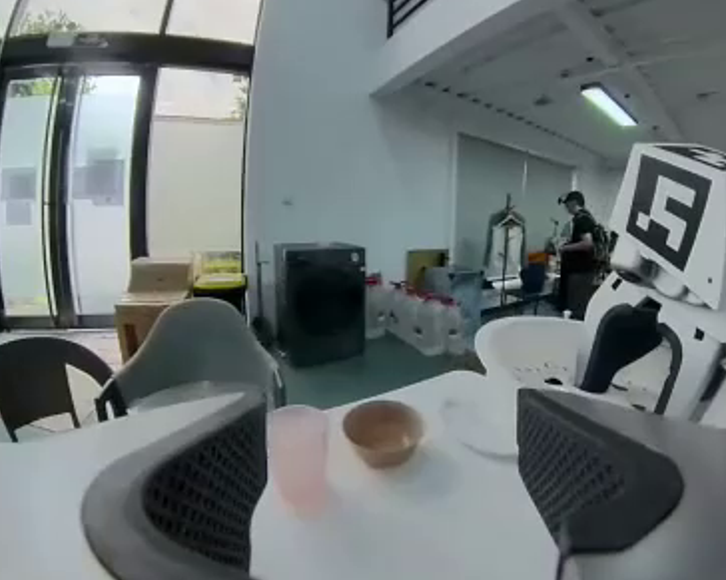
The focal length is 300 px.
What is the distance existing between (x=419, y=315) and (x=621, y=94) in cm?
373.5

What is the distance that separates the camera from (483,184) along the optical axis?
432.8 centimetres

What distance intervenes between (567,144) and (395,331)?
17.820 ft

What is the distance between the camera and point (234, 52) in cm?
280.8

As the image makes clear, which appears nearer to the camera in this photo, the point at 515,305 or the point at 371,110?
the point at 371,110

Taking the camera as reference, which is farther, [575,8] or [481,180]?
[481,180]

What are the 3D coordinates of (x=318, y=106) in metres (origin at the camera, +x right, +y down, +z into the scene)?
(-0.557, -2.065, 3.080)

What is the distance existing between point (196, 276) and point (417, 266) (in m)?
2.68

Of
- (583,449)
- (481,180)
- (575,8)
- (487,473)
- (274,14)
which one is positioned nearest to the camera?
(583,449)

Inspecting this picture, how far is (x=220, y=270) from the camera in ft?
11.01

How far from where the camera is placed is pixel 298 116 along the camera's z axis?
302.9 cm

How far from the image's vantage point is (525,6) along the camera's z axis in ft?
4.25

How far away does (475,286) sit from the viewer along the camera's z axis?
373.9 cm

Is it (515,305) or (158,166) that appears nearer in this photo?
(158,166)

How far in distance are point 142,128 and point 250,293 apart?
85.35 inches

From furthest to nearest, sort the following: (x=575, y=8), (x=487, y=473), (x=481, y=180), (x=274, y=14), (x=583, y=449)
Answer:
(x=481, y=180), (x=274, y=14), (x=575, y=8), (x=487, y=473), (x=583, y=449)

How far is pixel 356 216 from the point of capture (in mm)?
3556

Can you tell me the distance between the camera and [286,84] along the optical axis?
9.490ft

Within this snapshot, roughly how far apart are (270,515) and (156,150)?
3680 mm

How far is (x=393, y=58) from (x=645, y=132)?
177.61 inches

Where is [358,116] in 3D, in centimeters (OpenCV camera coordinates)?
(-9.9, -206.8, 328.2)

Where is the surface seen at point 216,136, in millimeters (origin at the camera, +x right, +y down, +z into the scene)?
(-1689, -1667, 3021)

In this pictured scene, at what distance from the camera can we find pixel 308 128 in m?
3.10
